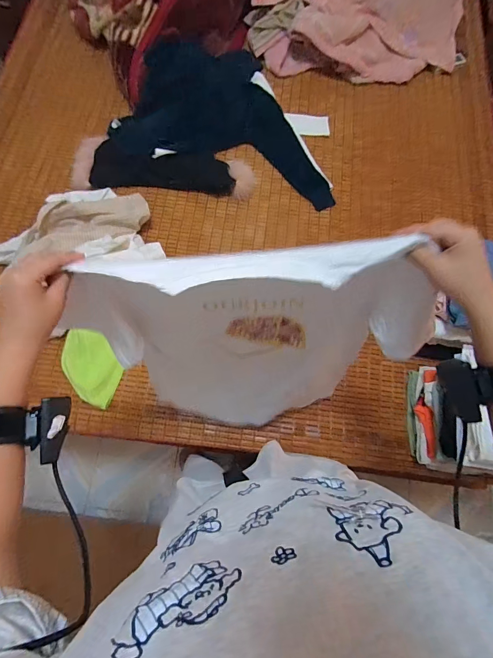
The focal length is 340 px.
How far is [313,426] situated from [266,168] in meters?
0.816

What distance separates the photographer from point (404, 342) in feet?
1.652

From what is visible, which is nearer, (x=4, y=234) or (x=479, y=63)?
(x=4, y=234)

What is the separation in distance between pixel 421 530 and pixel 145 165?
45.61 inches

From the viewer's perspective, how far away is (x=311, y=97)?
48.51 inches

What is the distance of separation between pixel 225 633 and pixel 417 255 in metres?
0.388

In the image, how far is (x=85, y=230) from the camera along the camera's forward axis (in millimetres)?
972

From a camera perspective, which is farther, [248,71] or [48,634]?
[248,71]

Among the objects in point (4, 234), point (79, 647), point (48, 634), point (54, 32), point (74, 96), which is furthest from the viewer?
point (54, 32)

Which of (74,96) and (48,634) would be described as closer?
(48,634)

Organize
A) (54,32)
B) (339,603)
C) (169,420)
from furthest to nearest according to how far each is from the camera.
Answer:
1. (54,32)
2. (169,420)
3. (339,603)

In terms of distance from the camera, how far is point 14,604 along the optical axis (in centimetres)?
23.2

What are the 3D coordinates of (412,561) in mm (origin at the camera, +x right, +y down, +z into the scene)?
(99, 138, 204)

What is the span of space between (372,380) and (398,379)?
6.9 centimetres

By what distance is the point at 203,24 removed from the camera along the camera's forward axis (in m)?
1.236

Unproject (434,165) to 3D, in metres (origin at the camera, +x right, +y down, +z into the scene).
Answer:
(0.649, -0.563, 1.179)

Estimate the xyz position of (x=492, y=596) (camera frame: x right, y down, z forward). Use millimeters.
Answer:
(126, 137, 176)

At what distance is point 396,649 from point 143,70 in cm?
143.5

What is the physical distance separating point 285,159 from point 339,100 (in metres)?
0.340

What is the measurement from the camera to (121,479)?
1331 mm

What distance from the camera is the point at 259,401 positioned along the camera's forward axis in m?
0.765

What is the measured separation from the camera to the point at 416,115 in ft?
4.039

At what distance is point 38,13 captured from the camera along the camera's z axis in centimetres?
137.0
